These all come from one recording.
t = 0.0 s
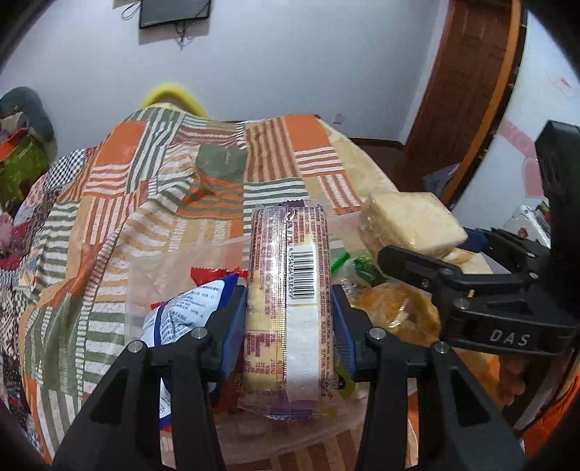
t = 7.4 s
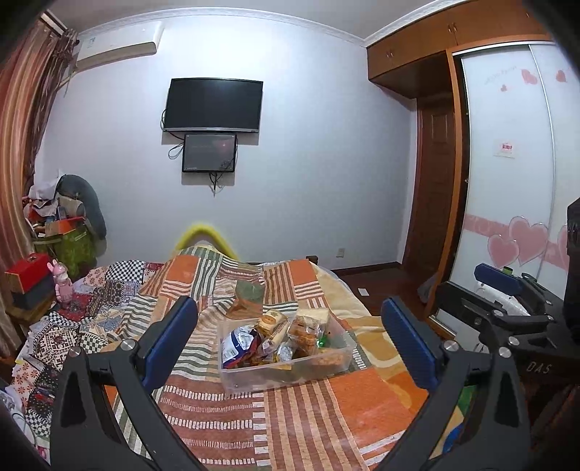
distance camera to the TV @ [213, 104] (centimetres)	136.2
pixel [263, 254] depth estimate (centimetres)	187.6
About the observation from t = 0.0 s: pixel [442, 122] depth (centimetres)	144.8
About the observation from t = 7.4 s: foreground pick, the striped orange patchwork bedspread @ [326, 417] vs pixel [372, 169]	striped orange patchwork bedspread @ [326, 417]
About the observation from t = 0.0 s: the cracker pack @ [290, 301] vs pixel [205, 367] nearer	pixel [205, 367]
